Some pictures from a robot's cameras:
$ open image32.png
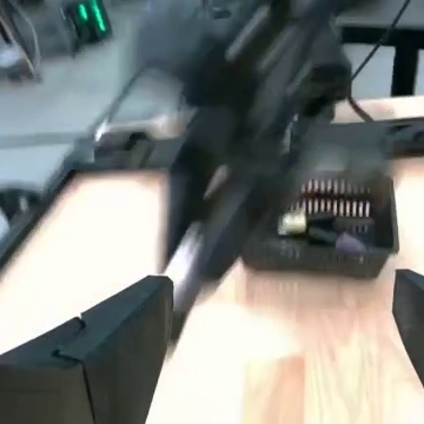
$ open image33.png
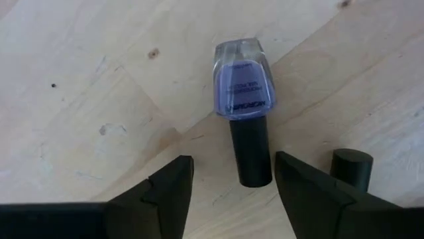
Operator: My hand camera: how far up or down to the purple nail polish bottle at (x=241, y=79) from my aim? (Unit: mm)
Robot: up 43
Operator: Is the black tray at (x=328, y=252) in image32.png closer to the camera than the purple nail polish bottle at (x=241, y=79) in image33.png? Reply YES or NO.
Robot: NO
